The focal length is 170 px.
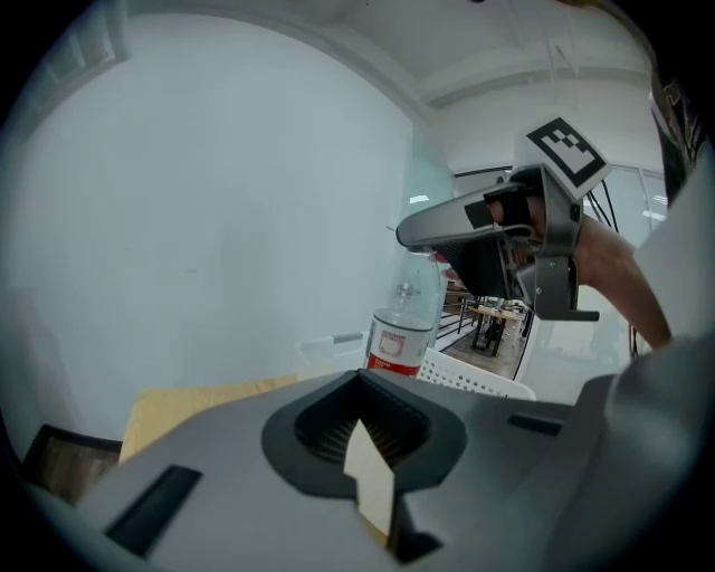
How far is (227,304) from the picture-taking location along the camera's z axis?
0.58m

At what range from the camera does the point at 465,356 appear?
2.37 metres

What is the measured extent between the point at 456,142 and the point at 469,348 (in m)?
3.21

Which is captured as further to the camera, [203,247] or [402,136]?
[402,136]

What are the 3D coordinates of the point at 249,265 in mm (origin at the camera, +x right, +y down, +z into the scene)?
(-435, -93, 621)

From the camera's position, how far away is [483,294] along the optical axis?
0.16m

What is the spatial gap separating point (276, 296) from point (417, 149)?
59.20 inches

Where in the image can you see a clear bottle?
(406, 320)

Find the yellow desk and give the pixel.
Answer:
[184,403]

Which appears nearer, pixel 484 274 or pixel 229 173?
pixel 484 274

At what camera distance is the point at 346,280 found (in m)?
0.94

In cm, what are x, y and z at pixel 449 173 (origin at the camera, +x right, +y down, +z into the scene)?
(98.5, -121.9, 146.9)

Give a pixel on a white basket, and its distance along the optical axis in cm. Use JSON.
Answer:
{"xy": [475, 379], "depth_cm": 26.8}

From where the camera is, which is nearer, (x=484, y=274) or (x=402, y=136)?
(x=484, y=274)

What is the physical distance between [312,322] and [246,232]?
1.688ft

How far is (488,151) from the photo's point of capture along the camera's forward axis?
1.22m

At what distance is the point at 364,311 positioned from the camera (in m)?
1.06

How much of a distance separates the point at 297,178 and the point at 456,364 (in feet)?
2.94

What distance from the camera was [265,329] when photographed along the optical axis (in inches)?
27.38

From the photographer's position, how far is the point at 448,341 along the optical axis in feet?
9.05
